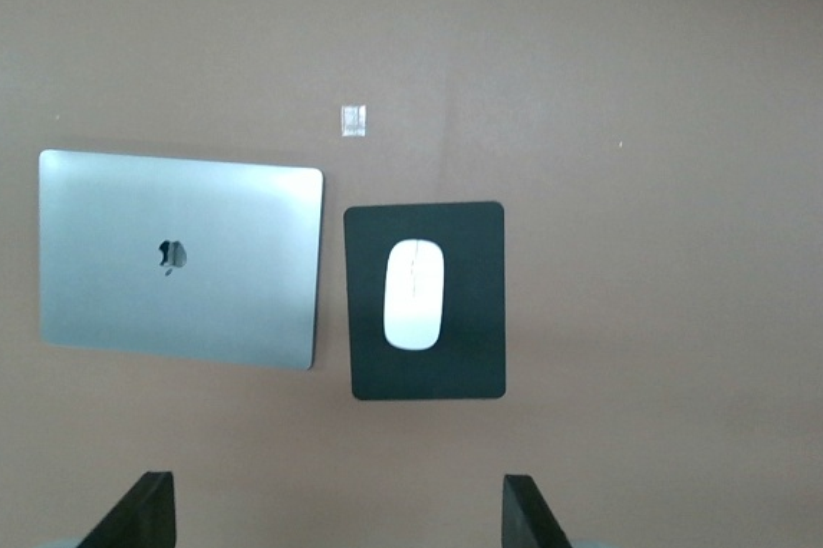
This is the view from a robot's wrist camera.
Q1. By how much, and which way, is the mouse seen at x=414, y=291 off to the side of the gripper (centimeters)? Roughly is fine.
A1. 5 cm right, approximately.

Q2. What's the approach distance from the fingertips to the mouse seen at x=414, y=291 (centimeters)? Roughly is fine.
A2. The mouse seen at x=414, y=291: 42 cm.

